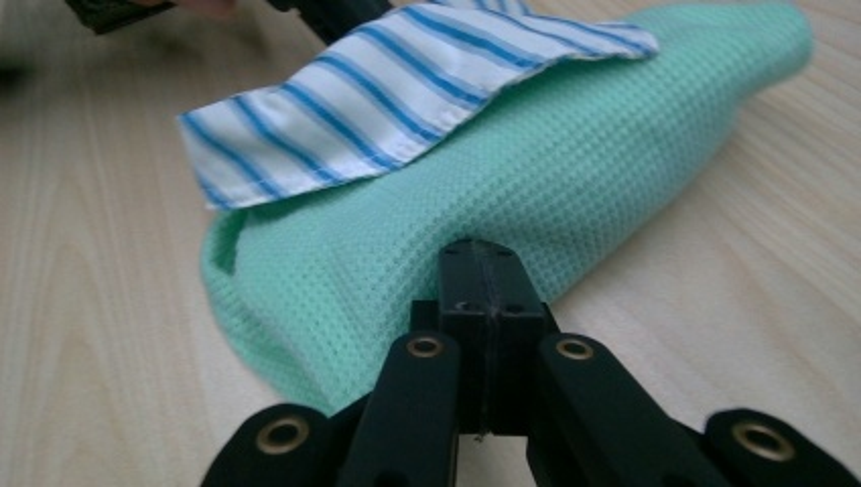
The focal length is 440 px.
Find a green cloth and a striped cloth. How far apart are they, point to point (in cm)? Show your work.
Green cloth: at (587, 147), depth ≈ 11.7 cm
Striped cloth: at (329, 128), depth ≈ 12.9 cm
Offset across the image ≈ 7.2 cm
Depth offset = 12.9 − 11.7 = 1.2 cm
Total distance = √(offset across the image² + depth offset²) = √(7.2² + 1.2²) = 7.3 cm
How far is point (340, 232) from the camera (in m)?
0.121
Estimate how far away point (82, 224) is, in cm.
16.9
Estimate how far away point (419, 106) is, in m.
0.130
